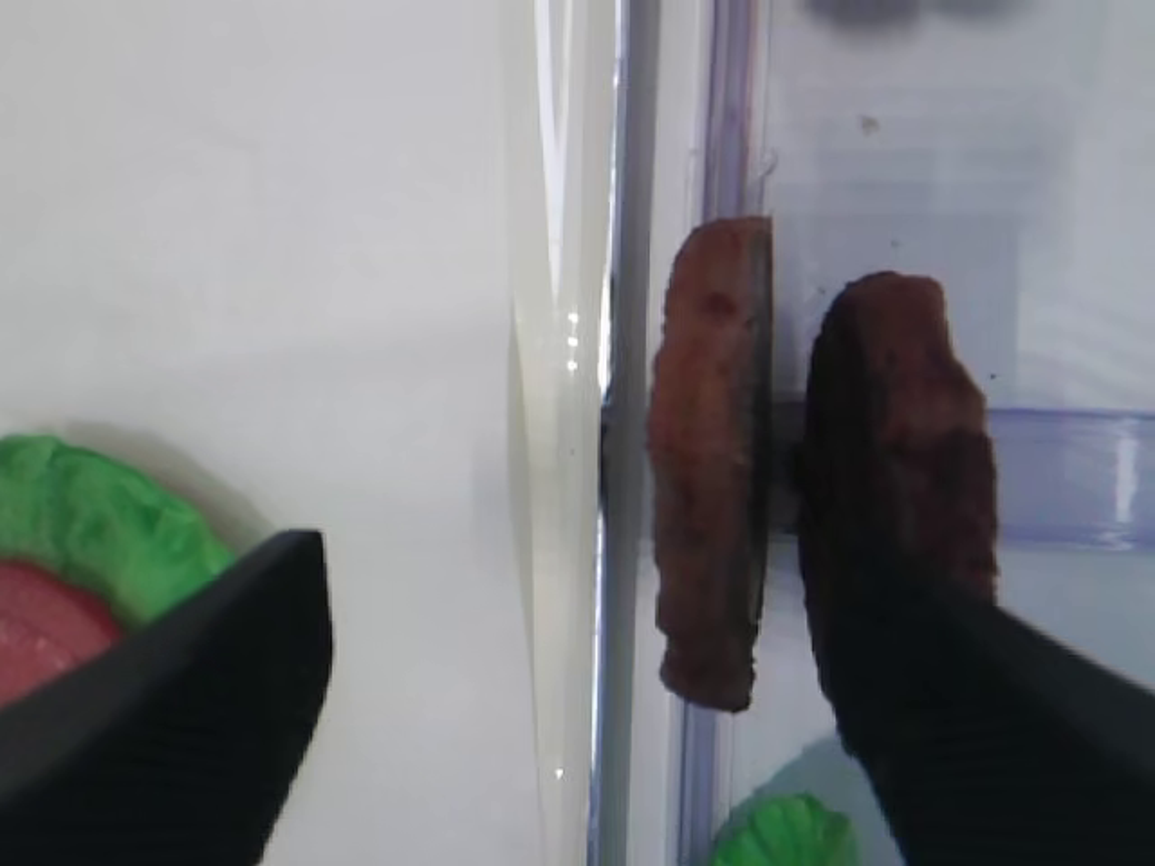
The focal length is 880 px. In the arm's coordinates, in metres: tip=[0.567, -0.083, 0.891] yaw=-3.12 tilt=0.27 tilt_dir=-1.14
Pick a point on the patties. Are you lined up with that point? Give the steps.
Patties: at (713, 507)
Where the gripper would land: (621, 450)
Offset right in the picture ≈ 0.019 m
Offset up in the picture ≈ 0.008 m (as if seen from straight overhead; perspective puts the point's pixel below the landing spot)
Picture right, in the arm's axes = (cos(yaw), sin(yaw)) = (cos(-3.12), sin(-3.12)) = (-1.000, -0.022)
Picture up, in the arm's axes = (-sin(yaw), cos(yaw)) = (0.022, -1.000)
Move = offset right × picture right + offset up × picture up = 0.019 × (-1.000, -0.022) + 0.008 × (0.022, -1.000) = (-0.019, -0.008) m
Goal = tip + move = (0.567, -0.083) + (-0.019, -0.008) = (0.548, -0.091) m
Length of the move = √((-0.019)² + (-0.008)²) = 0.021 m
Lined up (within 0.02 m)? 0.021 ≥ 0.02, so no
